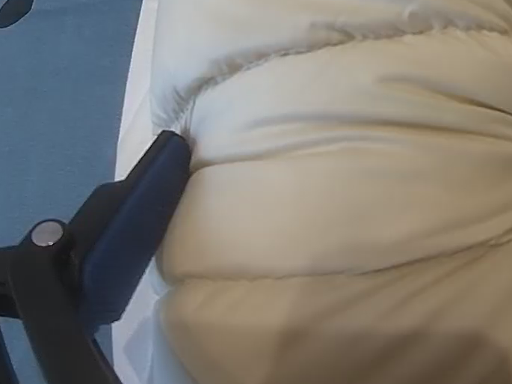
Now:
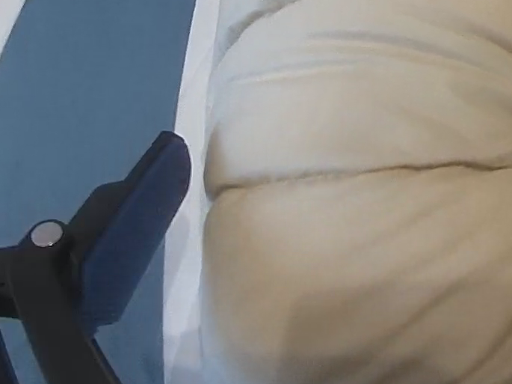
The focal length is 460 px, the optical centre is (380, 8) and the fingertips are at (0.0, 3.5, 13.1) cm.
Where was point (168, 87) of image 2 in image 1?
[109, 123]
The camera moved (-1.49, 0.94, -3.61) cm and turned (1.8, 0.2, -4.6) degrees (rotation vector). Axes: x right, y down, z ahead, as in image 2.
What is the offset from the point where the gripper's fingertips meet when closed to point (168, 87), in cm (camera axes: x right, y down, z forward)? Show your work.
Same point in image 1: (109, 123)
Lens distortion: too large to triangulate
Estimated depth ≈ 17.6 cm
Right of the camera ≈ -8.9 cm
Down from the camera ≈ 3.3 cm
From the fingertips = (right, down, depth) − fingertips = (-8.9, 3.3, 17.6) − (0.0, 3.5, 13.1) = (-8.9, -0.2, 4.5) cm
Is that point where the fingertips would close? no
